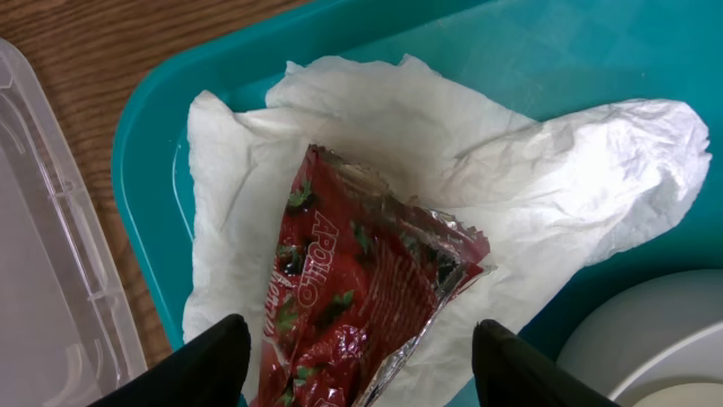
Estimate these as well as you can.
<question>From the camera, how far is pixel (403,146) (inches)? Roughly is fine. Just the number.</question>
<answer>5</answer>
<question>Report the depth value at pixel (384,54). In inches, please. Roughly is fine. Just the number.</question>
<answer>5</answer>
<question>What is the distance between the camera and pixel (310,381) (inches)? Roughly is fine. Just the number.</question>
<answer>5</answer>
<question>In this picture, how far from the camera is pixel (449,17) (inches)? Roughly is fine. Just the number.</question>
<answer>5</answer>
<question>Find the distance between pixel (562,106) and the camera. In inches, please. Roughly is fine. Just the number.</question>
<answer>5</answer>
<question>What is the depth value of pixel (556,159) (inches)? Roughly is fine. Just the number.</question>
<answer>4</answer>
